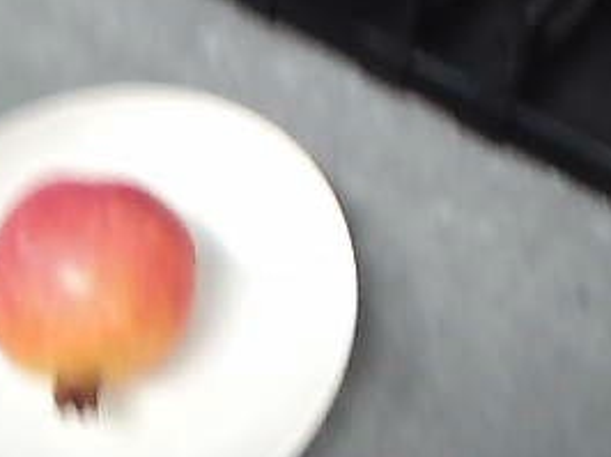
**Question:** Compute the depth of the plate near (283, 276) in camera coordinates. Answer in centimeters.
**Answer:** It's roughly 41.4 cm from the lens.

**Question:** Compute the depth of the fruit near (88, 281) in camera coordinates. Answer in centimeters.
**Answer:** It's roughly 35.9 cm from the lens.

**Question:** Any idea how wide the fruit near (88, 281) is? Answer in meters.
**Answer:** It measures about 0.078 m.

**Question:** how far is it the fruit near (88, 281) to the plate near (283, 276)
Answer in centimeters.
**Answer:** They're about 8.8 cm apart.

